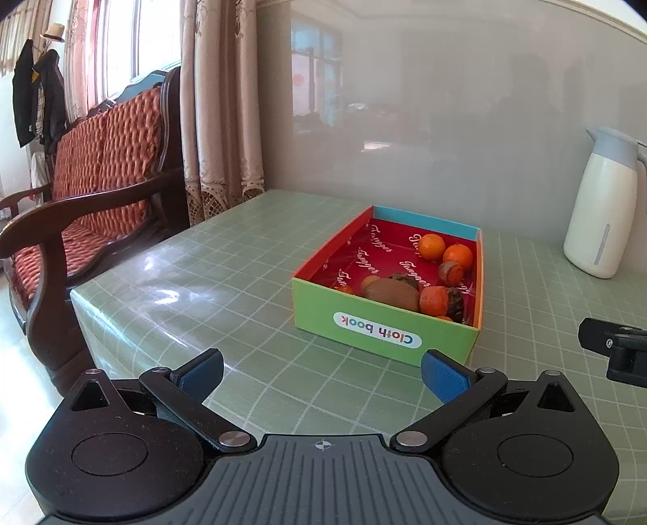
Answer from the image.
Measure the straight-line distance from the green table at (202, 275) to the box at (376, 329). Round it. ~10 inches.
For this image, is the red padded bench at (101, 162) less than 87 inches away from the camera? Yes.
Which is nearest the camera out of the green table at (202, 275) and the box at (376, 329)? The box.
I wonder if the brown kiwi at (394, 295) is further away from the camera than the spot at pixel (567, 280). No.
